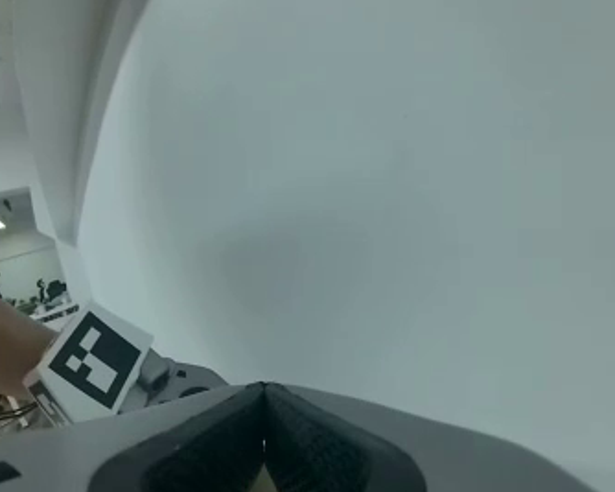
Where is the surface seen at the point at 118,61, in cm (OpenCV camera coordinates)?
(-30.8, -31.9, 35.5)

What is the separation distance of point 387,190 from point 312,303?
90mm

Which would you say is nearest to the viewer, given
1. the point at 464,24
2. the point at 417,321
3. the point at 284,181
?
the point at 464,24

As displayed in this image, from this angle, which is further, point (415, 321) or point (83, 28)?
point (83, 28)

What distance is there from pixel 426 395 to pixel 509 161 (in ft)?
0.398

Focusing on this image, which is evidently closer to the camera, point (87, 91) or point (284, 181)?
point (284, 181)

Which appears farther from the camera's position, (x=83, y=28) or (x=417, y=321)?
(x=83, y=28)

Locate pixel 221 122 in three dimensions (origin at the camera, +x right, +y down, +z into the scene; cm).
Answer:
(-6.5, -9.8, 20.1)

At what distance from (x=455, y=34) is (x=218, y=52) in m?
0.172

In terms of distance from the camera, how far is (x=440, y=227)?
0.117 m

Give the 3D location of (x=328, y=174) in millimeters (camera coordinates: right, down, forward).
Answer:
(12, -39, 150)

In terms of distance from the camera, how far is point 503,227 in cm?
10.0

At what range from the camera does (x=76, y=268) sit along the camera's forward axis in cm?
238.8

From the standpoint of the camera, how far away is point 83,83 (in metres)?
0.526

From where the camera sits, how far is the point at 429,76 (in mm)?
103

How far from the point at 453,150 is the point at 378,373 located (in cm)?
12.7

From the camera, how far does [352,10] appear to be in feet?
0.372

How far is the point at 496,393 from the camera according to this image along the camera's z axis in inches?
4.39

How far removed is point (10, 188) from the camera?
6.448 ft

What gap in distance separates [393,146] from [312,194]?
0.055 metres

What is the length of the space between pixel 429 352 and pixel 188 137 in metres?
0.260

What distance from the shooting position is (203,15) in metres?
0.186

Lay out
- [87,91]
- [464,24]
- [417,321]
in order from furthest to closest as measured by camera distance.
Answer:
[87,91] > [417,321] > [464,24]
